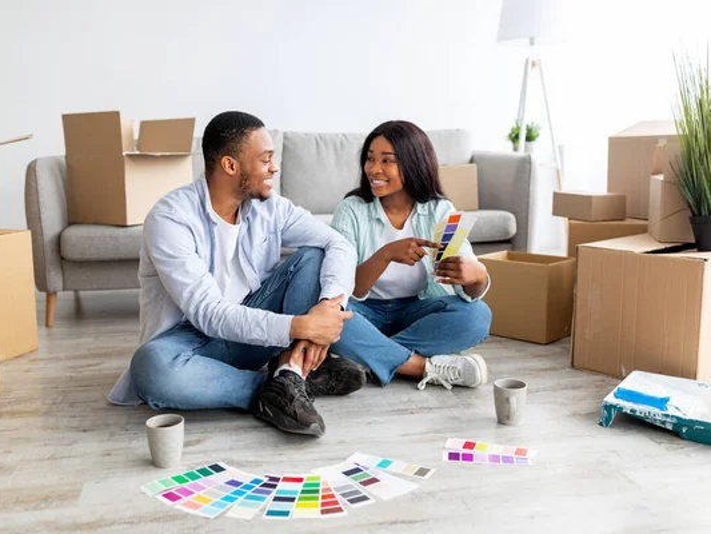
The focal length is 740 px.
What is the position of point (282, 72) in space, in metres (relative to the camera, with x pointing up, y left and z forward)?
(1.13, 0.43, 4.31)

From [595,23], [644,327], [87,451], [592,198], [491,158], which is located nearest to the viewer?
[87,451]

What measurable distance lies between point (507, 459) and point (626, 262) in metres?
0.85

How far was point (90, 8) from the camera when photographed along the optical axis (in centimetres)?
397

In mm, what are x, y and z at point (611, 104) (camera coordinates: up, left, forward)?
(1113, -1759, 5113)

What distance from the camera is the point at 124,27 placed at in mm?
4030

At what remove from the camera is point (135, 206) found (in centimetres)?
307

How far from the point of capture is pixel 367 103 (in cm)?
450

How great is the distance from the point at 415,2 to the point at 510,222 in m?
1.79

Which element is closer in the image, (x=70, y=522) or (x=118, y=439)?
(x=70, y=522)

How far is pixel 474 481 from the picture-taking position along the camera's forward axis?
1.59m

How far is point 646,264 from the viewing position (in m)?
2.19

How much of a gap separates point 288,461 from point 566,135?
156 inches

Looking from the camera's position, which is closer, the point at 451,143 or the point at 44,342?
the point at 44,342

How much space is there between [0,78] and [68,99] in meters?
0.35

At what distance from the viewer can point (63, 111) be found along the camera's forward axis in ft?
13.1

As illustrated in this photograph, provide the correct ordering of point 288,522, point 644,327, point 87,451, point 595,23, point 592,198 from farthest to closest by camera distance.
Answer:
point 595,23, point 592,198, point 644,327, point 87,451, point 288,522

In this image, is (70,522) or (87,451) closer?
(70,522)

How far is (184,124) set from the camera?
3383mm

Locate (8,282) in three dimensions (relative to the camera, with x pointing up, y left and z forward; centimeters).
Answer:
(-5, 121, 256)

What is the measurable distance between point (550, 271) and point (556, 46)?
285cm

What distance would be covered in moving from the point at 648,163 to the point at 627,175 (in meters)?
0.10

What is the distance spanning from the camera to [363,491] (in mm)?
1540
